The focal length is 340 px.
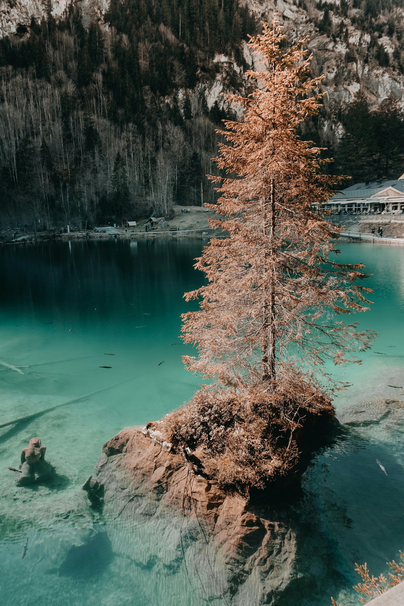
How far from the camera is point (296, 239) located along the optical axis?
842 cm

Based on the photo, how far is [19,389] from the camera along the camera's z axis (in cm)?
1404

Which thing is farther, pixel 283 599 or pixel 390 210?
pixel 390 210

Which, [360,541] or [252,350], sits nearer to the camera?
[360,541]

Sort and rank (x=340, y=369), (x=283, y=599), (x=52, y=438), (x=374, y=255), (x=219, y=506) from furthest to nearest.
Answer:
1. (x=374, y=255)
2. (x=340, y=369)
3. (x=52, y=438)
4. (x=219, y=506)
5. (x=283, y=599)

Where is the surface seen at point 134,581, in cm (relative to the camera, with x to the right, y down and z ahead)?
(-130, 538, 660)

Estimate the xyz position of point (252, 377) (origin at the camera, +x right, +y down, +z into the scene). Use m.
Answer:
(1.37, 2.01, 9.25)

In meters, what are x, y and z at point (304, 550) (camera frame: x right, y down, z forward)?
(1.98, 4.80, 6.65)

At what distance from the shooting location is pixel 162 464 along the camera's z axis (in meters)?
8.16

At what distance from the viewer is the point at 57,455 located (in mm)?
10023

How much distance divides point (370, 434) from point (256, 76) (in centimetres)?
990

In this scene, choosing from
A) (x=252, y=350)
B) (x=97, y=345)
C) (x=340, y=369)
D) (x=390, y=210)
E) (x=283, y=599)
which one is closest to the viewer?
(x=283, y=599)

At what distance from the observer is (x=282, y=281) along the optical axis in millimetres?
8320

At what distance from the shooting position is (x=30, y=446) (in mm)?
9172

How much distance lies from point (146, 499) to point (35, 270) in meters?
36.7

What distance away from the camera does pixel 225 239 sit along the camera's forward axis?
29.5ft

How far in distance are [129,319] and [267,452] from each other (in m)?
16.3

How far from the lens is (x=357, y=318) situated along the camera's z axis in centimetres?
2103

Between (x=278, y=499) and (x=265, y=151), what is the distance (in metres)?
7.60

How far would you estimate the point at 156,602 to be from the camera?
20.5ft

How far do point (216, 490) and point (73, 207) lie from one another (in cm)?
8016

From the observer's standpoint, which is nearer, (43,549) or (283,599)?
(283,599)

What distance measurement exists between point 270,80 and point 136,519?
10.2 meters
